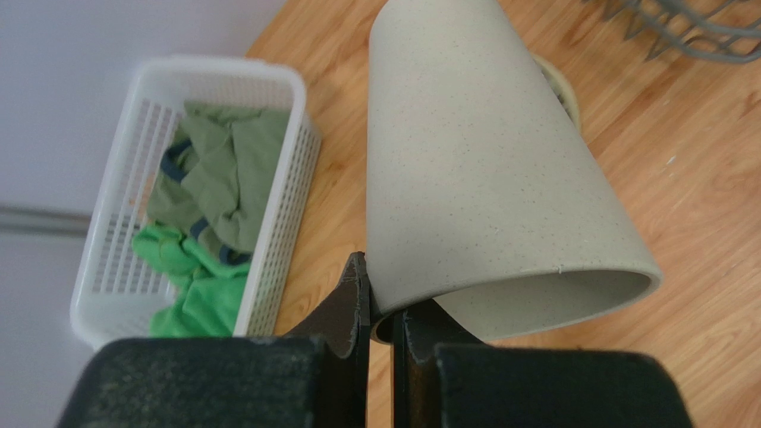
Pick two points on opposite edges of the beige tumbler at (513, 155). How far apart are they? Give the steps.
Real span ≈ 11.4 cm
Opposite edges: (513, 30), (513, 334)
Span in the image = 334 - 30 = 304 px
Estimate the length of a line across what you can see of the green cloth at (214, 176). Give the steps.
Real span ≈ 17.1 cm
Opposite edges: (197, 240), (233, 107)
Span in the image = sqrt((233 - 197)^2 + (240 - 107)^2) = 138 px
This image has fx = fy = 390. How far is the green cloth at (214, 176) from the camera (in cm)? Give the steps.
Depth = focal length * real span / span in the image = 390 * 17.1 / 138 = 48.3 cm
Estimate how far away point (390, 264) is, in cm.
10.3
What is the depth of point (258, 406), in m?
0.030
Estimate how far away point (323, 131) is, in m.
0.484
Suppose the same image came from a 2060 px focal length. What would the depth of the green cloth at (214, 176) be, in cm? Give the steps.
Depth = focal length * real span / span in the image = 2060 * 17.1 / 138 = 255.3 cm
